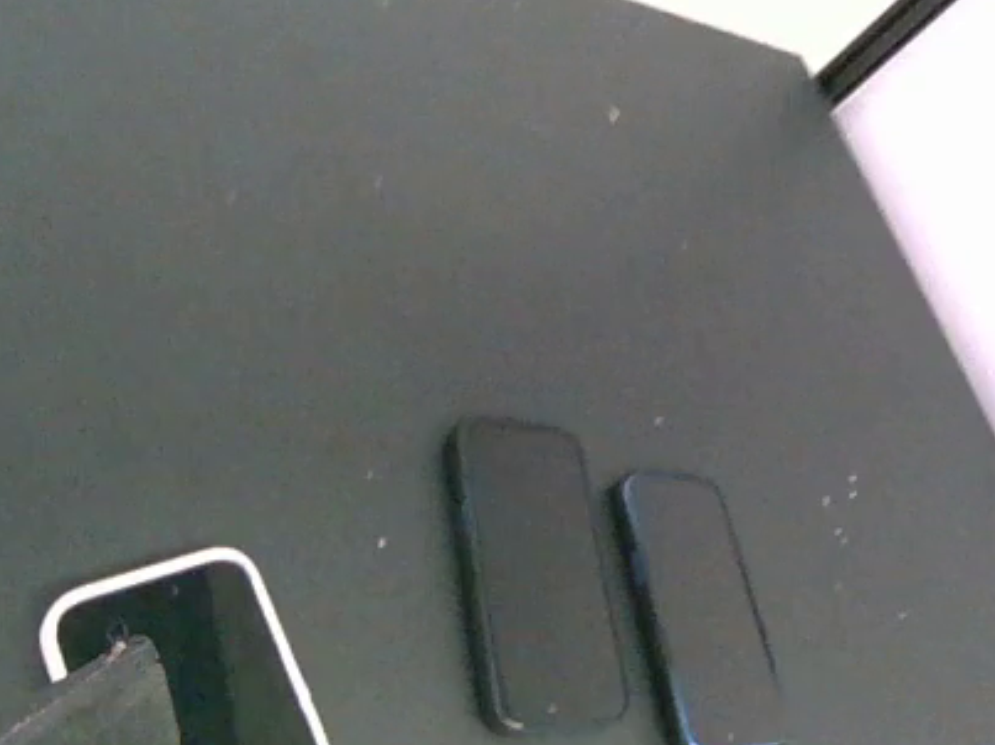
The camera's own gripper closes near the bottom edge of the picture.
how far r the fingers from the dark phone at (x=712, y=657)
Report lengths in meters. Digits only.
0.411
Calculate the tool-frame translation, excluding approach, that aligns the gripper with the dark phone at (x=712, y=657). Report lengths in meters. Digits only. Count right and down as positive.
0.045, 0.268
